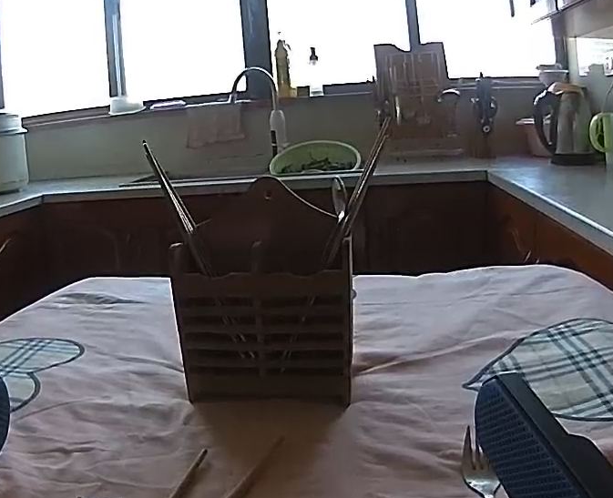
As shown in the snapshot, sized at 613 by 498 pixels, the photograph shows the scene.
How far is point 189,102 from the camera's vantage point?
6.802 ft

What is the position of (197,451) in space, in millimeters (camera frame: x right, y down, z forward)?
(-72, 140, 363)

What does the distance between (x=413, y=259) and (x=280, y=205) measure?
3.612 feet

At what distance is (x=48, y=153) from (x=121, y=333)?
1.794 meters

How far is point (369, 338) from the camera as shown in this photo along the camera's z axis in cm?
54.2

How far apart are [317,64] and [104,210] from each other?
38.27 inches

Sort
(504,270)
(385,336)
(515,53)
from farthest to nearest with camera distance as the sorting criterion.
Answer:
(515,53), (504,270), (385,336)

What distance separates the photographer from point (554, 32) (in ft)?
6.222

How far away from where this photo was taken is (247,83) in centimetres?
198.2

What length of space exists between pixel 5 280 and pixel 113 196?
0.406 metres

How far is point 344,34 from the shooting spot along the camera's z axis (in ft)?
6.566

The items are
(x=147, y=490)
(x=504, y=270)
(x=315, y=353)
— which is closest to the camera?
(x=147, y=490)

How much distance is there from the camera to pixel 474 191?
4.781 ft

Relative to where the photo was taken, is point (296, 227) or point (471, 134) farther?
point (471, 134)

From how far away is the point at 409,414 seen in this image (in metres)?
0.398

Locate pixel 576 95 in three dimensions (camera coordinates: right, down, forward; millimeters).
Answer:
(782, -420, 1432)

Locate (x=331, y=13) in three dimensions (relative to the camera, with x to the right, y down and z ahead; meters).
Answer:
(0.108, -0.885, 1.990)

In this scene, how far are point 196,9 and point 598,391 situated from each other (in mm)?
2066

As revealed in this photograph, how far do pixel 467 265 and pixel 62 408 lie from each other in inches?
49.52

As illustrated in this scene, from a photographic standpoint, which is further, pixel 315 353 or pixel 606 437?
pixel 315 353

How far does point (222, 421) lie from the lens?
1.320 feet

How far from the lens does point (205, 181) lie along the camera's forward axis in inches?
62.12
